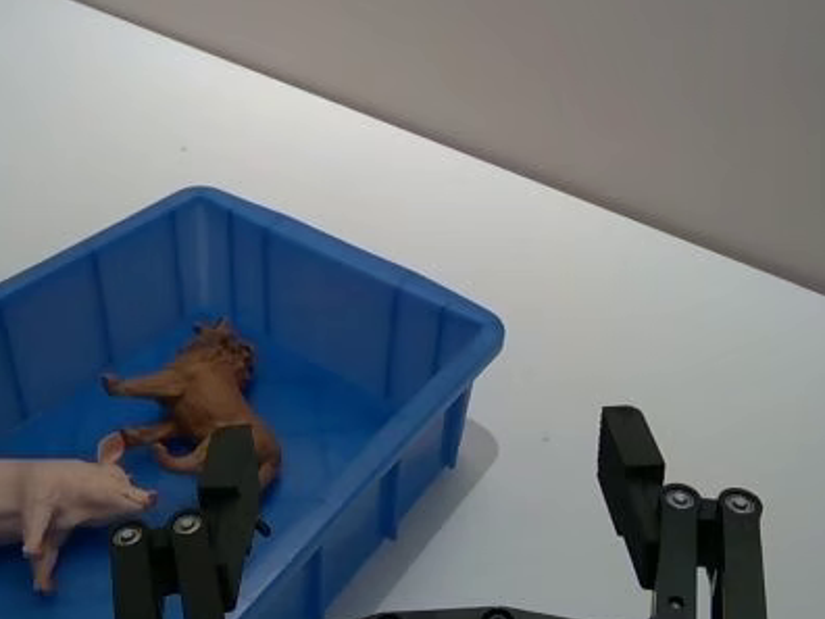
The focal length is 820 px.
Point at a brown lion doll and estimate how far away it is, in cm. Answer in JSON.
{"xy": [211, 392], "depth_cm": 35.0}
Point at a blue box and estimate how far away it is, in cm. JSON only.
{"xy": [430, 324], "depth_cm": 35.4}
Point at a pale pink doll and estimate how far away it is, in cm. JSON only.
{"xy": [3, 507], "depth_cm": 28.9}
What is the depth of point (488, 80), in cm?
59.1
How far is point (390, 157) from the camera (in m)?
0.605
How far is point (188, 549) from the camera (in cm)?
14.3
